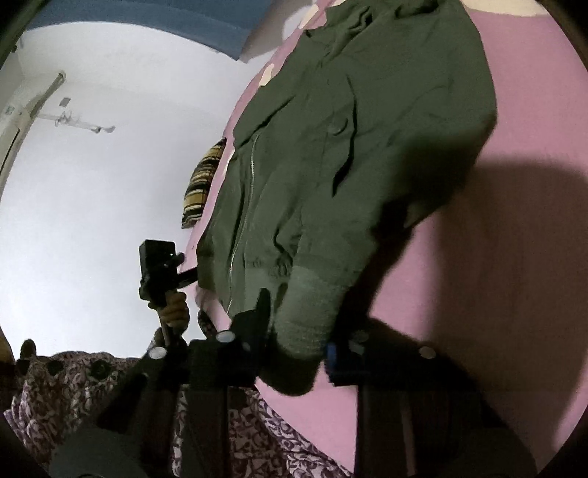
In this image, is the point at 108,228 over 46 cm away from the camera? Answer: Yes
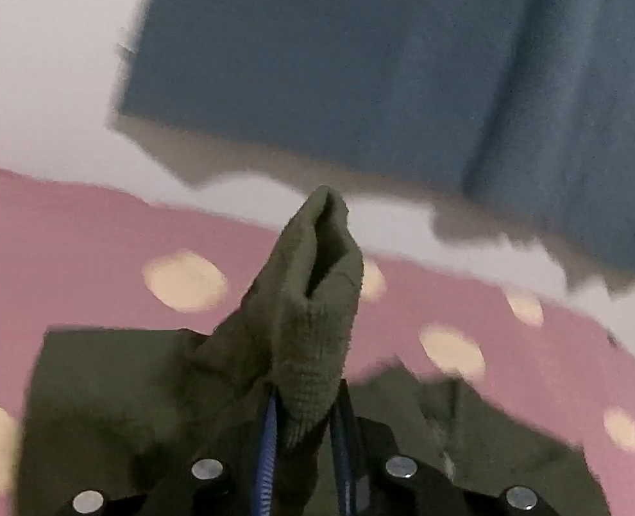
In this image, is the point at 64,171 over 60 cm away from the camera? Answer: Yes
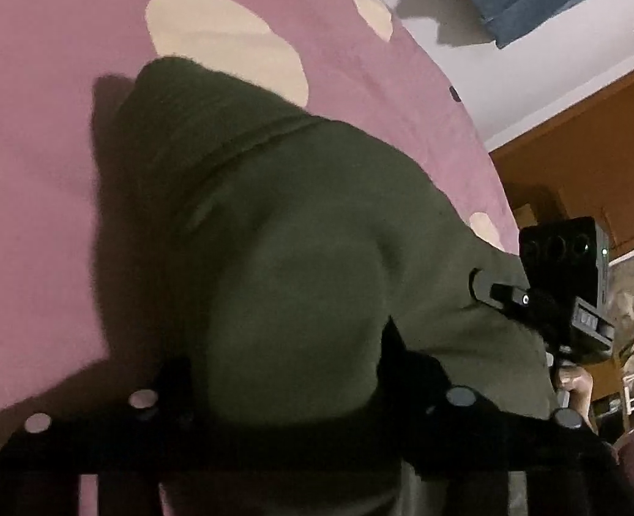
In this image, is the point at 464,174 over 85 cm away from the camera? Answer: No
